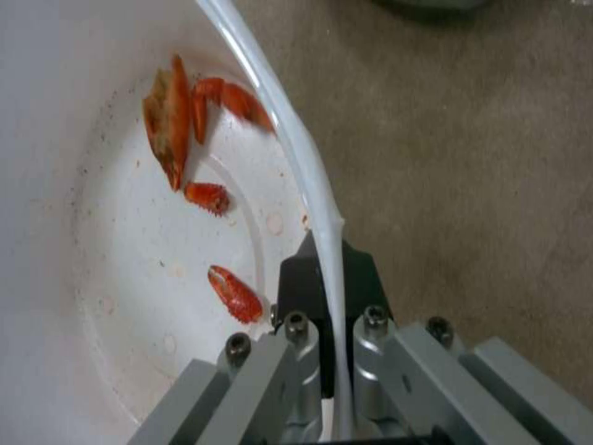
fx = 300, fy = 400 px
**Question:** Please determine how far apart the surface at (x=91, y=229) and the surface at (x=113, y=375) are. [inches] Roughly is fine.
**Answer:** Around 3 inches.

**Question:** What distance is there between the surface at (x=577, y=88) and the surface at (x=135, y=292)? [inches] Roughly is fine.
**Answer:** Around 28 inches.

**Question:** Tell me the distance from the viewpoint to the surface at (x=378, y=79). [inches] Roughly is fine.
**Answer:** Around 25 inches.

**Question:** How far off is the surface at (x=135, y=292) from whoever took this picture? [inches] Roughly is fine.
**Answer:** Around 8 inches.

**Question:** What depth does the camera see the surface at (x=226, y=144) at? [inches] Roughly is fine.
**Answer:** Around 7 inches.

